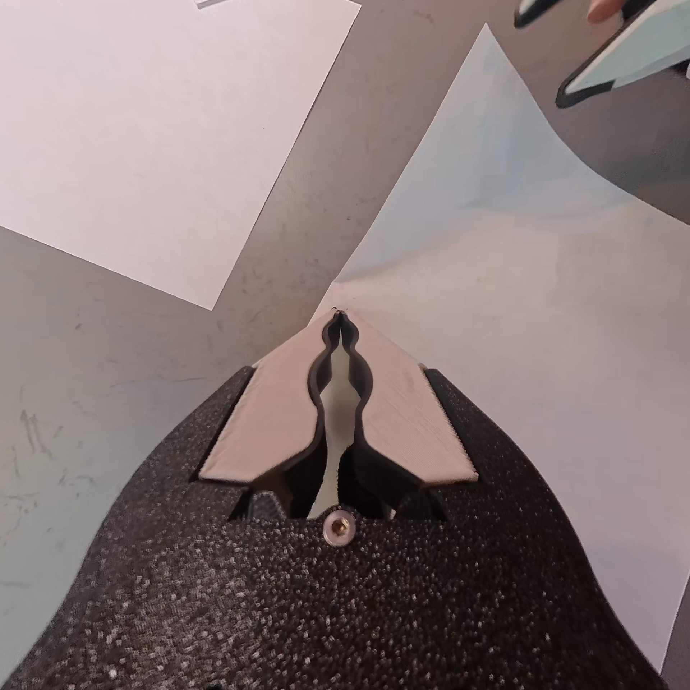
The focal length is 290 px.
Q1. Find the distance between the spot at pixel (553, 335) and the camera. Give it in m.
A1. About 0.155m

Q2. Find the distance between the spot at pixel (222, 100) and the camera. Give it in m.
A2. About 0.172m

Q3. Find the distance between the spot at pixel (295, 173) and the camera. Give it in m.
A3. About 0.166m

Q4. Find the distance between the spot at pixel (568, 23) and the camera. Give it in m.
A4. About 0.186m

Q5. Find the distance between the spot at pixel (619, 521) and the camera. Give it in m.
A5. About 0.141m

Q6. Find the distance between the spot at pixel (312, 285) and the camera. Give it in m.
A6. About 0.156m

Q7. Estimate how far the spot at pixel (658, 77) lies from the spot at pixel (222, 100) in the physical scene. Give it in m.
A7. About 0.271m

